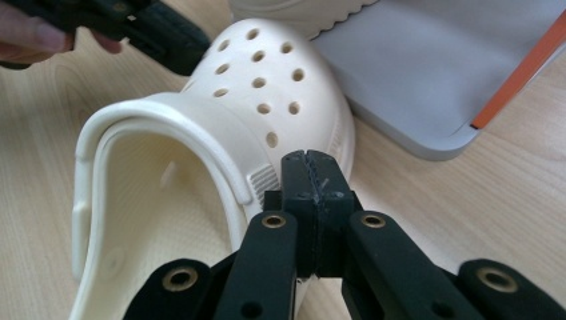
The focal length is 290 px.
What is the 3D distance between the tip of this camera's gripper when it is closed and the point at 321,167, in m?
0.02

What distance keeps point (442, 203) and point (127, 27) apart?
0.666ft

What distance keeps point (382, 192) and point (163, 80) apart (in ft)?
0.70

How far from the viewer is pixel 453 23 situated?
0.23 m

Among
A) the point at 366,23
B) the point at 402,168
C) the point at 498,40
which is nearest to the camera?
the point at 402,168

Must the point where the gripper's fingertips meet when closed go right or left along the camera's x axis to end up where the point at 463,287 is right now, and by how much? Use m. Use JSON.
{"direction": "right", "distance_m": 0.026}

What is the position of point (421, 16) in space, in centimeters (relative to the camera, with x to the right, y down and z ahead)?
(11.5, -11.9, 23.9)

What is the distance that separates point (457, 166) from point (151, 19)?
0.653 feet

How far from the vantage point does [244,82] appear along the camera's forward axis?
0.15 meters

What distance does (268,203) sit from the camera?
0.09m

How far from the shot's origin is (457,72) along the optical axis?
202 mm

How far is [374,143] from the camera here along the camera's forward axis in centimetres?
19.7

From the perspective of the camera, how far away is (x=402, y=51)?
0.729 ft

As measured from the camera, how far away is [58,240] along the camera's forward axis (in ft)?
0.66

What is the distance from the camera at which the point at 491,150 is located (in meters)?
0.18

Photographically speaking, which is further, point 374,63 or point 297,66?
point 374,63

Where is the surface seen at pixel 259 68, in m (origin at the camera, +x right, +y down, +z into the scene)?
(-0.012, -0.050, 0.159)

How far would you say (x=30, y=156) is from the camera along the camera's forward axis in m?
0.25

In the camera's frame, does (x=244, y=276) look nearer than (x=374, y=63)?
Yes

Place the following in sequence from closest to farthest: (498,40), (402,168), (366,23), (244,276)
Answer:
1. (244,276)
2. (402,168)
3. (498,40)
4. (366,23)

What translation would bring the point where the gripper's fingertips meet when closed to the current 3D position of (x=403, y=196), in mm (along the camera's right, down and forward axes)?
(64, 16, 62)

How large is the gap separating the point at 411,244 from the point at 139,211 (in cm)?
14.3

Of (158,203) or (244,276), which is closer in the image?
(244,276)

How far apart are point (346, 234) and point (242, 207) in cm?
3.7

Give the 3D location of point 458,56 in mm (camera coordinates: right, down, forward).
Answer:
(128, -75, 210)

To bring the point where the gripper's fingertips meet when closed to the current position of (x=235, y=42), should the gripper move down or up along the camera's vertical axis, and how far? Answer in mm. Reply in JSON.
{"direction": "up", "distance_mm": 77}

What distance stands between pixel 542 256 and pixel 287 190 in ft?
0.50
